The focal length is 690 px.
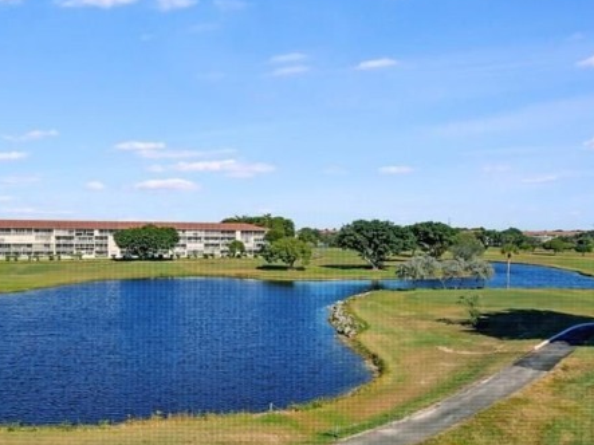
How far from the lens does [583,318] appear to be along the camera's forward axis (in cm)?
7621

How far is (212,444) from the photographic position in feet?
108

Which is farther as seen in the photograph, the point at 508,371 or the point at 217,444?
the point at 508,371

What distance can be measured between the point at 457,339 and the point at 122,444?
40.1 metres

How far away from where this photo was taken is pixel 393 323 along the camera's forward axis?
3083 inches

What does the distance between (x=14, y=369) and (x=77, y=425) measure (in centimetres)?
1858

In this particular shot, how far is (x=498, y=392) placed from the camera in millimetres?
41571

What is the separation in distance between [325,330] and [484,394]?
3824cm

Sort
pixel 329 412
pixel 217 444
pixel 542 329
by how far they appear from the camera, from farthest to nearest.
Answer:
pixel 542 329 → pixel 329 412 → pixel 217 444

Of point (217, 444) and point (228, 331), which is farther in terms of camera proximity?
point (228, 331)

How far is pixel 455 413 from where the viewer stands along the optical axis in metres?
37.5

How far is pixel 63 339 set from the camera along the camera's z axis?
6765 cm

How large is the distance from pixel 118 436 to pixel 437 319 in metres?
52.3

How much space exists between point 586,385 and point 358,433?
55.6ft

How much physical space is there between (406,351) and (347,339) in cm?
1157

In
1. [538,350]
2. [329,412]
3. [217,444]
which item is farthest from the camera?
[538,350]

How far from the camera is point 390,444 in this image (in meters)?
32.7

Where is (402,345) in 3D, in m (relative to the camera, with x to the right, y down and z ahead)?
(9.69, 11.43, 64.34)

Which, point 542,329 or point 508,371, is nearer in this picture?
point 508,371

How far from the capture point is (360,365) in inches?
2309

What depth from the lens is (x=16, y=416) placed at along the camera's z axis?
40.6 m

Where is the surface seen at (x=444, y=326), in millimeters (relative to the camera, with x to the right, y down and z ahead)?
(15557, 11170, 74543)

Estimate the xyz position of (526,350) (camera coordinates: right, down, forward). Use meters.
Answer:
(17.80, 10.10, 55.23)
